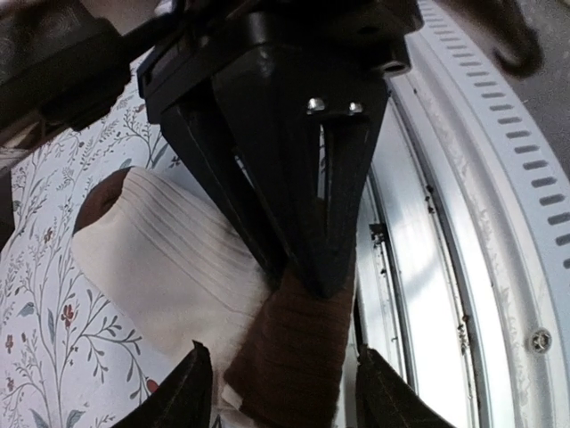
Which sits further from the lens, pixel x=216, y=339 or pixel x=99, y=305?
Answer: I think pixel x=99, y=305.
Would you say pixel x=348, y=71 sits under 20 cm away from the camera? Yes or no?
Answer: yes
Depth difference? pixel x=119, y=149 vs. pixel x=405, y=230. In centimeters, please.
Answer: Pixel x=119, y=149 is 9.7 cm farther back.
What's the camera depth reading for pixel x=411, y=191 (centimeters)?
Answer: 13.9 cm, roughly.
